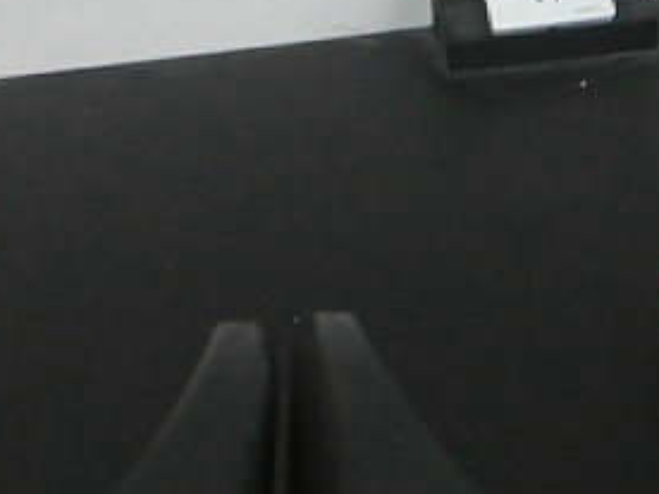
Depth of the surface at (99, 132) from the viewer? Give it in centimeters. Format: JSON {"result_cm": 80.1}
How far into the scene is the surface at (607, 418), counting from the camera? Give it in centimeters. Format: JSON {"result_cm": 51.9}
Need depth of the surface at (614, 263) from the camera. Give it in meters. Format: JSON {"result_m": 0.613}
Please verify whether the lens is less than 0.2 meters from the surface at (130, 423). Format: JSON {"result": false}
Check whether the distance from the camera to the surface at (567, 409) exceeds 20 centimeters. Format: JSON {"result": true}
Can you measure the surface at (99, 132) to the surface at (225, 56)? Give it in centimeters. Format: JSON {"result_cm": 13.4}
